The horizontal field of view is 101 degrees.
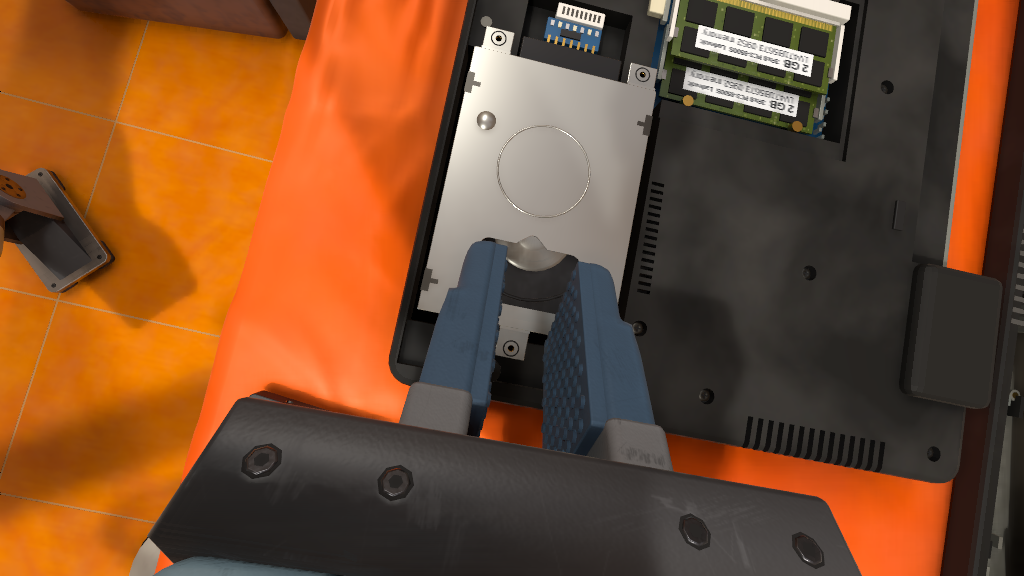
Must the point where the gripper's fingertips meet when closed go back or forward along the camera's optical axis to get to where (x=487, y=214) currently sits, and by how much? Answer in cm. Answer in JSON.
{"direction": "forward", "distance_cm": 2.7}

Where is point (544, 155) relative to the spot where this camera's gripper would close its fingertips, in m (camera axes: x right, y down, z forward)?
(0.007, -0.054, 0.030)

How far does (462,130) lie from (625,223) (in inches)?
2.78

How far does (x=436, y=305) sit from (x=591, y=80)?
0.343ft

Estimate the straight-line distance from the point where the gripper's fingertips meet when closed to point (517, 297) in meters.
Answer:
0.03

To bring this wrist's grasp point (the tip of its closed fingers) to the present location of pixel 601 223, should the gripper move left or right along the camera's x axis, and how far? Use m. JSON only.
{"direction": "right", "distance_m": 0.029}

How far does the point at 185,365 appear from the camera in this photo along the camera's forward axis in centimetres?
86.7

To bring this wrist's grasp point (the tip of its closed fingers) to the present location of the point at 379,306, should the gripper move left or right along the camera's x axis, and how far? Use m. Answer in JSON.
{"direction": "left", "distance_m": 0.060}

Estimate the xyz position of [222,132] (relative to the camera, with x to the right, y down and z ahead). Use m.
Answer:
(-0.611, -0.328, 0.902)

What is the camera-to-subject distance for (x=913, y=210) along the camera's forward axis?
0.17 meters

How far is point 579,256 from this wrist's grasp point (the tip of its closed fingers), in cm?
3.9

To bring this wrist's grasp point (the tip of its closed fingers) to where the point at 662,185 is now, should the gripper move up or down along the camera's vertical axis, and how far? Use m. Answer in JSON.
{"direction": "up", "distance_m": 0.043}

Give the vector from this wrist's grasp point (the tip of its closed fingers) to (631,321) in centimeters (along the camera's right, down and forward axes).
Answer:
(4.0, 0.9, 2.8)

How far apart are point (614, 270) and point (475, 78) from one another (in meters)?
0.09

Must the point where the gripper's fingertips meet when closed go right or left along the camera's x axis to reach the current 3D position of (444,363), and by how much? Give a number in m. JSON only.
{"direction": "left", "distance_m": 0.018}

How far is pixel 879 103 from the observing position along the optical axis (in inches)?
6.85

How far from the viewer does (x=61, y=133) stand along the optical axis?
2.866 feet

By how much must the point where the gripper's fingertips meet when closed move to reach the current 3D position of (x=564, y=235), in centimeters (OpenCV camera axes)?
(1.5, -2.4, 2.9)

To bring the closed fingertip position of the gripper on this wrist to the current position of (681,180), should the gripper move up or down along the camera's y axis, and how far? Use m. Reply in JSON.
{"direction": "up", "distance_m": 0.045}

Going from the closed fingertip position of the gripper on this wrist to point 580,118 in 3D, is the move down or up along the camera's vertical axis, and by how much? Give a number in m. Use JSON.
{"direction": "up", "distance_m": 0.069}
